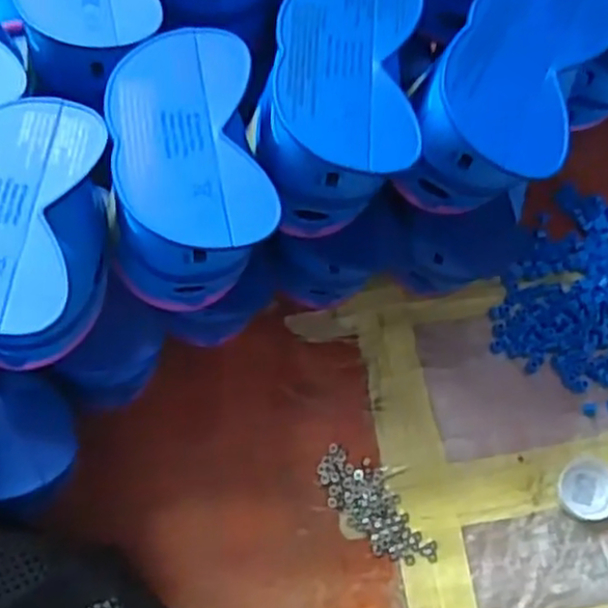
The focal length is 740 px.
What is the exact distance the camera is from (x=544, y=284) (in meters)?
0.426

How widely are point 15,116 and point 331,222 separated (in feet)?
0.458

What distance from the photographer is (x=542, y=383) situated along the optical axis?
0.408m

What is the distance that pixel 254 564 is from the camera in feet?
1.261

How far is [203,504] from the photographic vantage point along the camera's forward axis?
0.396 m

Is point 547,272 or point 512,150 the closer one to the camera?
point 512,150

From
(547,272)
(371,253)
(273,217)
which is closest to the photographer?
(273,217)

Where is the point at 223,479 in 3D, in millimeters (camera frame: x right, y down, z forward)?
(-43, 95, 400)

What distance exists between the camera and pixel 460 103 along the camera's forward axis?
28.9 cm

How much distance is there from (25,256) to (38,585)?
146 mm

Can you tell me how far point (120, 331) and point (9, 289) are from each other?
0.331 feet

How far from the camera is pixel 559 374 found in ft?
1.335

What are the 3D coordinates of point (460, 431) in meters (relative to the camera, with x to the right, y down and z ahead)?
(0.085, 0.069, 0.397)

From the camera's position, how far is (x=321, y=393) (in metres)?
0.415

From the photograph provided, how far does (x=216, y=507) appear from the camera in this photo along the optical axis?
0.395 metres

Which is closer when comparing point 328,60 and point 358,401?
point 328,60

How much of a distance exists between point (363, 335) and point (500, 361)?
79 millimetres

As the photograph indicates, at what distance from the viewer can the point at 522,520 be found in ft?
1.248

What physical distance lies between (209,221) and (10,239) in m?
0.073

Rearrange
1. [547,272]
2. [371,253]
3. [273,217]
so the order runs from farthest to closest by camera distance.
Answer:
[547,272], [371,253], [273,217]

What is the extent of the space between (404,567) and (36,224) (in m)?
0.244

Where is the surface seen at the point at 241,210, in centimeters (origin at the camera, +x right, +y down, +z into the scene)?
(-2.4, -3.5, 28.1)

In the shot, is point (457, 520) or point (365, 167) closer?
point (365, 167)
